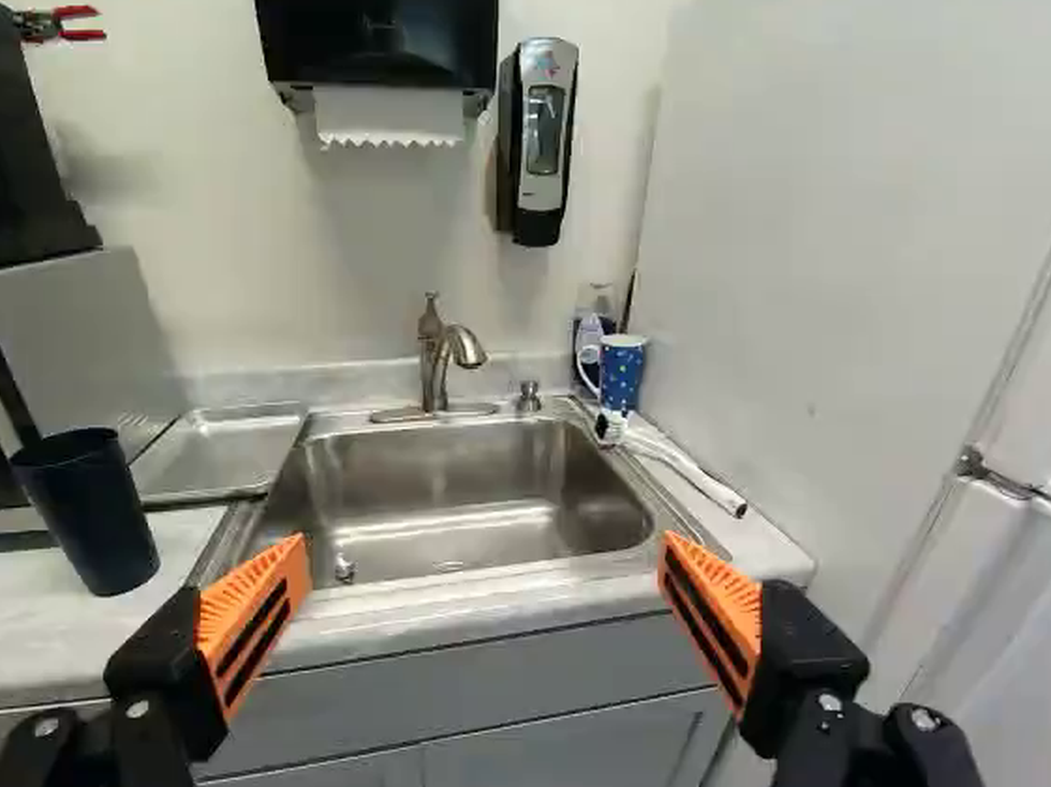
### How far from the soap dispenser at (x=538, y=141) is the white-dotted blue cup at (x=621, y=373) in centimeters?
My estimate is 39.4 cm.

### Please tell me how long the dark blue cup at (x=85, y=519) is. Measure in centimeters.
Looks like 17.4 cm.

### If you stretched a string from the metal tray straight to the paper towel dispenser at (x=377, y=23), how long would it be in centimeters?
I'd say 61.7 cm.

